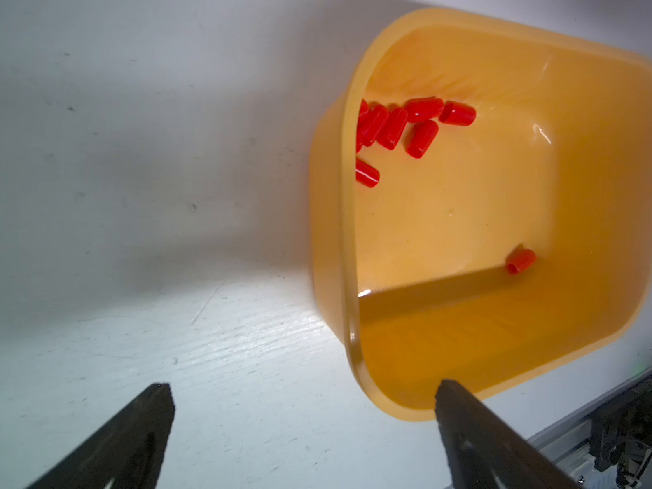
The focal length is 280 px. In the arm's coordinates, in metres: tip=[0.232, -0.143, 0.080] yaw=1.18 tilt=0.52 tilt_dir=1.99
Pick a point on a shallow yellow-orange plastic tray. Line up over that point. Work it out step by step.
Shallow yellow-orange plastic tray: pixel (547, 178)
Going straight down, the gripper lands at: (261, 318)
Offset right in the picture ~ 0.243 m
Offset up in the picture ~ 0.083 m
Picture right, in the arm's axes = (cos(yaw), sin(yaw)) = (cos(1.18), sin(1.18)) = (0.381, 0.925)
Picture up, in the arm's axes = (-sin(yaw), cos(yaw)) = (-0.925, 0.381)
Move = offset right * picture right + offset up * picture up = 0.243 * (0.381, 0.925) + 0.083 * (-0.925, 0.381) = (0.016, 0.256) m
New position = tip + move = (0.232, -0.143) + (0.016, 0.256) = (0.248, 0.113) m
Distance to move = sqrt(0.016**2 + 0.256**2) = 0.256 m
Lined up to begin with (within 0.02 m)? 0.256 >= 0.02, so no
